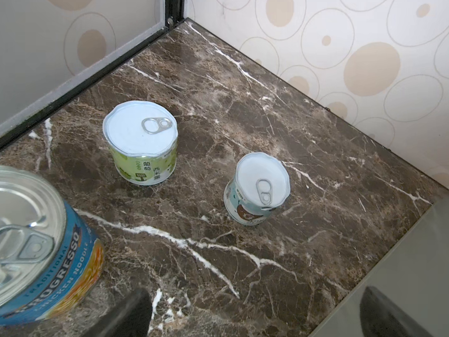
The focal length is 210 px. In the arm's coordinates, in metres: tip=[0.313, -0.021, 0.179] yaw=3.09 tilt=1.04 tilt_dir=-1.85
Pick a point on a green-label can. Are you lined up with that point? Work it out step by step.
Green-label can: pixel (141, 142)
Spot straight below the gripper: (194, 311)
Gap right in the picture ≈ -0.086 m
Gap up in the picture ≈ 0.148 m
Picture right, in the arm's axes = (cos(yaw), sin(yaw)) = (cos(3.09), sin(3.09)) = (-0.999, 0.052)
Picture up, in the arm's axes = (-sin(yaw), cos(yaw)) = (-0.052, -0.999)
Move = gap right * picture right + gap up * picture up = -0.086 * (-0.999, 0.052) + 0.148 * (-0.052, -0.999) = (0.078, -0.152) m
Goal = tip + move = (0.313, -0.021) + (0.078, -0.152) = (0.391, -0.173) m
Distance to move = sqrt(0.078^2 + (-0.152)^2) = 0.171 m
Lined up (within 0.02 m)? 0.171 >= 0.02, so no
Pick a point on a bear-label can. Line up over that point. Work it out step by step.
Bear-label can: pixel (257, 188)
Spot straight below the gripper: (194, 311)
Gap right in the picture ≈ 0.050 m
Gap up in the picture ≈ 0.121 m
Picture right, in the arm's axes = (cos(yaw), sin(yaw)) = (cos(3.09), sin(3.09)) = (-0.999, 0.052)
Picture up, in the arm's axes = (-sin(yaw), cos(yaw)) = (-0.052, -0.999)
Move = gap right * picture right + gap up * picture up = 0.050 * (-0.999, 0.052) + 0.121 * (-0.052, -0.999) = (-0.056, -0.118) m
Goal = tip + move = (0.313, -0.021) + (-0.056, -0.118) = (0.257, -0.139) m
Distance to move = sqrt((-0.056)^2 + (-0.118)^2) = 0.131 m
Already lined up (within 0.02 m)? 0.131 >= 0.02, so no
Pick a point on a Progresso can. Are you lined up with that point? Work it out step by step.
Progresso can: pixel (20, 246)
Spot straight below the gripper: (194, 311)
Gap right in the picture ≈ -0.120 m
Gap up in the picture ≈ 0.029 m
Picture right, in the arm's axes = (cos(yaw), sin(yaw)) = (cos(3.09), sin(3.09)) = (-0.999, 0.052)
Picture up, in the arm's axes = (-sin(yaw), cos(yaw)) = (-0.052, -0.999)
Move = gap right * picture right + gap up * picture up = -0.120 * (-0.999, 0.052) + 0.029 * (-0.052, -0.999) = (0.118, -0.035) m
Goal = tip + move = (0.313, -0.021) + (0.118, -0.035) = (0.431, -0.056) m
Distance to move = sqrt(0.118^2 + (-0.035)^2) = 0.123 m
Lined up (within 0.02 m)? 0.123 >= 0.02, so no
